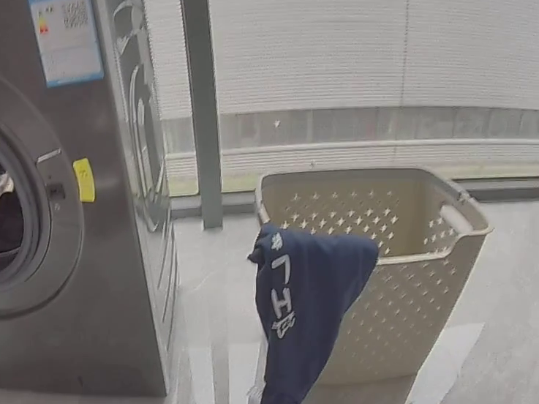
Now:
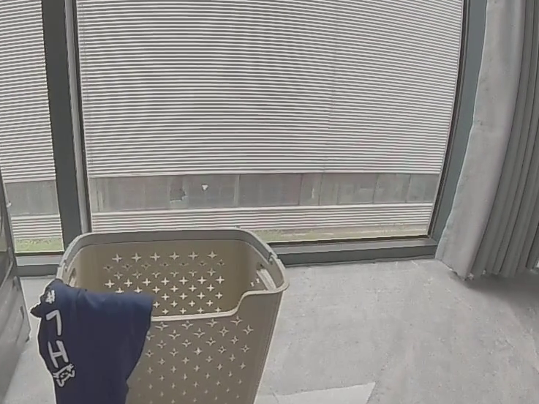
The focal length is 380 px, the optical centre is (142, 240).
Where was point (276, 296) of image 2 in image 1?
[481, 238]
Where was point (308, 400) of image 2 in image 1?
[469, 342]
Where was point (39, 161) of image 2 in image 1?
[169, 99]
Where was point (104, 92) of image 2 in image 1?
[236, 23]
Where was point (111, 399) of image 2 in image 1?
[323, 346]
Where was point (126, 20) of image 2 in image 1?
out of view
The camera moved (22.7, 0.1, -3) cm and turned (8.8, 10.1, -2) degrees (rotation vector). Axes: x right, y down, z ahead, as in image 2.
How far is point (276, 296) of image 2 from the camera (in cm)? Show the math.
In image 1: (481, 238)
Lens distortion: too large to triangulate
Estimated depth ≈ 57.0 cm
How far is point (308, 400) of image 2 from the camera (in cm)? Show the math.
In image 1: (469, 342)
Lens distortion: too large to triangulate
Estimated depth ≈ 77.8 cm
